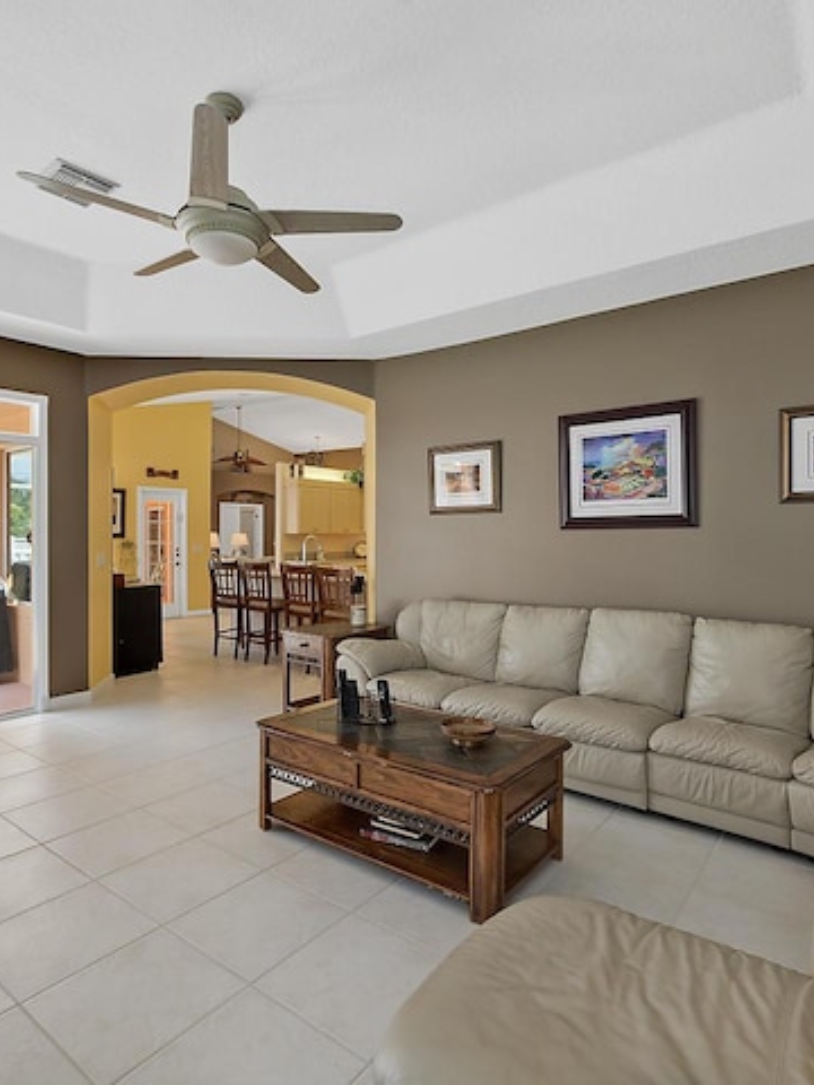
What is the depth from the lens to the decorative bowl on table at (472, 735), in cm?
276.2
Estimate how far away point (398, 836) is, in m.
2.705
